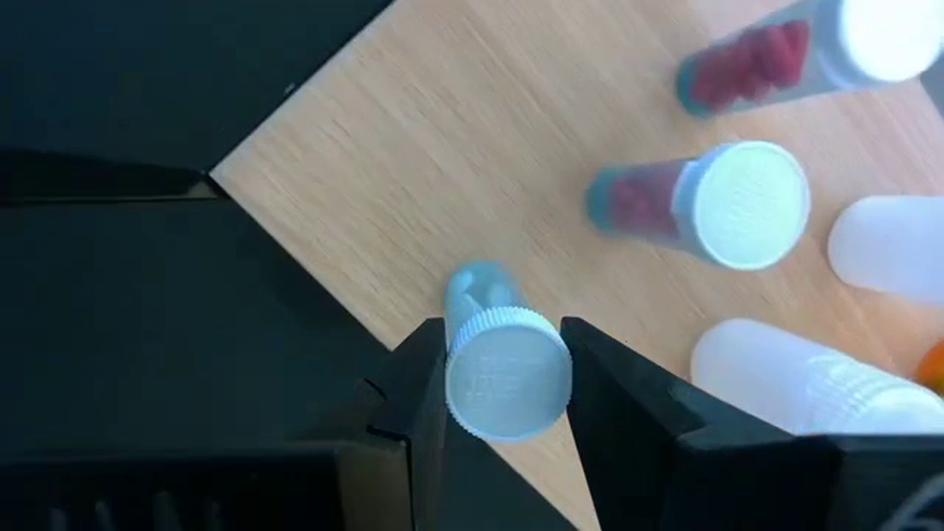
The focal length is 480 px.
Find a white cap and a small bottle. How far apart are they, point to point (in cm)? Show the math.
White cap: at (509, 369), depth ≈ 9.3 cm
Small bottle: at (716, 205), depth ≈ 9.6 cm
Offset in the image plane ≈ 5.3 cm
Depth offset = 9.6 - 9.3 = 0.3 cm
Distance = √(offset in the image plane² + depth offset²) = √(5.3² + 0.3²) = 5.3 cm
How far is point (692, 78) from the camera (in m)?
0.148
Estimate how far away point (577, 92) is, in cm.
15.1
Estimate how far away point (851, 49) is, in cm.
9.6
